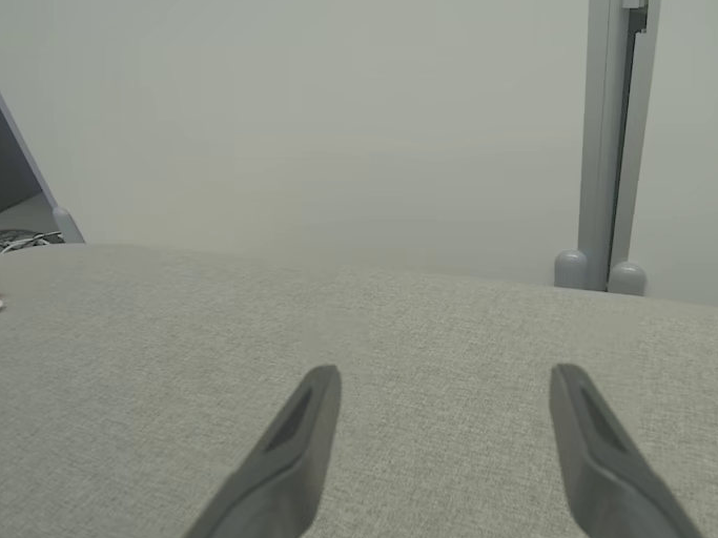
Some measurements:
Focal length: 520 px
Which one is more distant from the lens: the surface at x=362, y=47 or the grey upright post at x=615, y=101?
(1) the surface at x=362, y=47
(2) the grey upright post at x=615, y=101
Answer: 1
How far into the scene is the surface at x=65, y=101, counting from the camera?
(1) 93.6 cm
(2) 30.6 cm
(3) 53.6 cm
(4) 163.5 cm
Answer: 1
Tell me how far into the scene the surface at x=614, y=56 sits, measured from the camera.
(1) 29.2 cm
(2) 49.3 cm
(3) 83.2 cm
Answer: 2
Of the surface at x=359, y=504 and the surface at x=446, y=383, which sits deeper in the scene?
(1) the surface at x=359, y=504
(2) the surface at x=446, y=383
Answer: 2
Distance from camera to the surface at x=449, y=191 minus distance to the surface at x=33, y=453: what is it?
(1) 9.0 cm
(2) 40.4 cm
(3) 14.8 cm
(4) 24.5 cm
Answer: 2
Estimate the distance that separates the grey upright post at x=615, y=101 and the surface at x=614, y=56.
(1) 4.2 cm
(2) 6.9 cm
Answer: 1
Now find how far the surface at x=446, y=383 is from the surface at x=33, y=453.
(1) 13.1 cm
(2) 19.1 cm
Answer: 2
